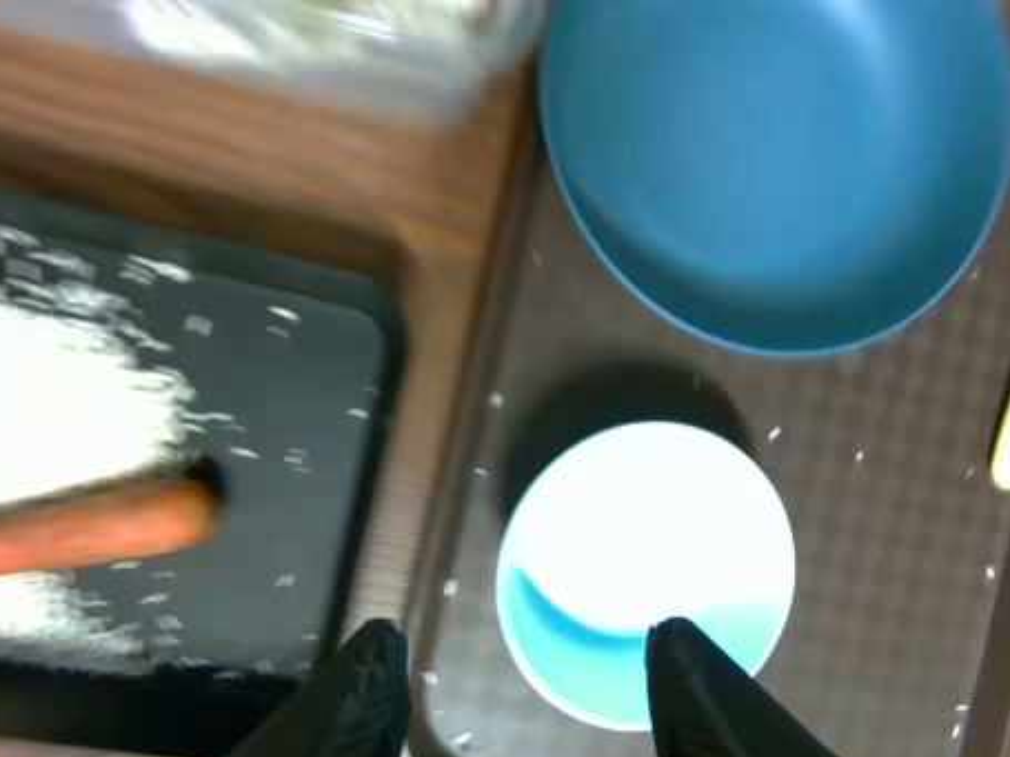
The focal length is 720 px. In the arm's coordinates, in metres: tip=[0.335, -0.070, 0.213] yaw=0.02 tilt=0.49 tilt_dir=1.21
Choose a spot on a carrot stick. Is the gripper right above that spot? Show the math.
Carrot stick: at (147, 520)
Spot straight below the gripper: (419, 476)
Gap right in the picture ≈ -0.102 m
Gap up in the picture ≈ -0.013 m
Picture right, in the arm's axes = (cos(yaw), sin(yaw)) = (cos(0.02), sin(0.02)) = (1.000, 0.020)
Picture up, in the arm's axes = (-sin(yaw), cos(yaw)) = (-0.020, 1.000)
Move = gap right × picture right + gap up × picture up = -0.102 × (1.000, 0.020) + (-0.013) × (-0.020, 1.000) = (-0.102, -0.015) m
Goal = tip + move = (0.335, -0.070) + (-0.102, -0.015) = (0.233, -0.085) m
Distance to move = √((-0.102)² + (-0.015)²) = 0.103 m
Lined up (within 0.02 m)? 0.103 ≥ 0.02, so no
